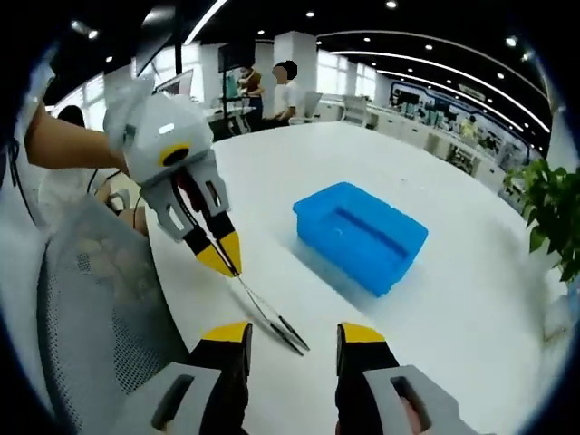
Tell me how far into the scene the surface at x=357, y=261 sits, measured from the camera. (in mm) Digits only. 214
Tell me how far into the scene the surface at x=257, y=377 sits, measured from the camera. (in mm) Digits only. 145
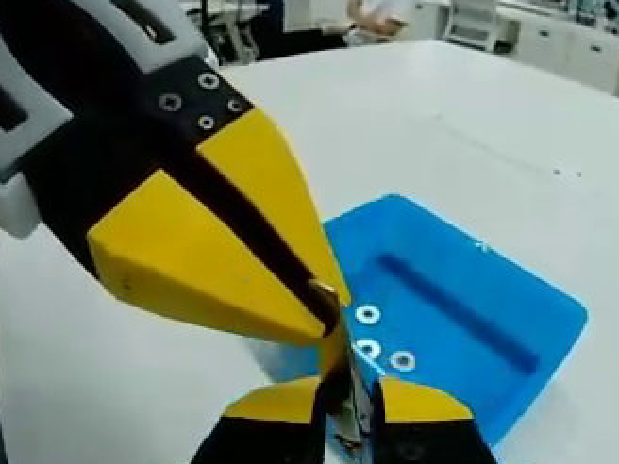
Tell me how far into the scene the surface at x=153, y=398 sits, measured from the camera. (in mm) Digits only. 214
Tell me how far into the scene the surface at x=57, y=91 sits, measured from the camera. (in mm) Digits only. 71
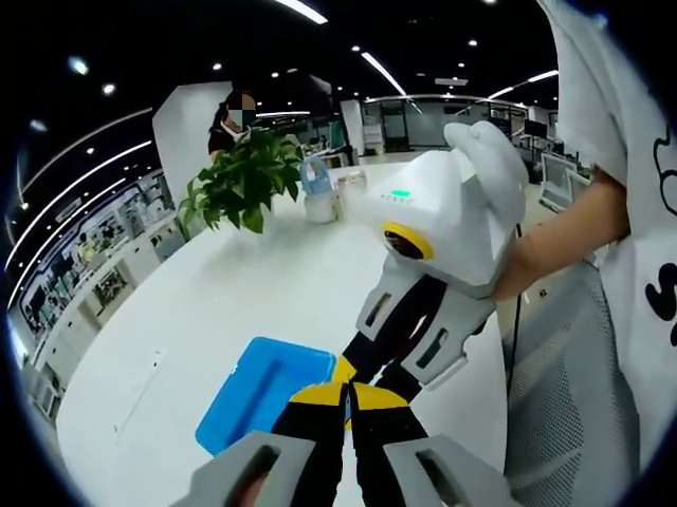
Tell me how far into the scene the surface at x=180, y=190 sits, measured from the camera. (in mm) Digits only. 2224
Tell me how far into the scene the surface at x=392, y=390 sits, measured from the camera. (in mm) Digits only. 126
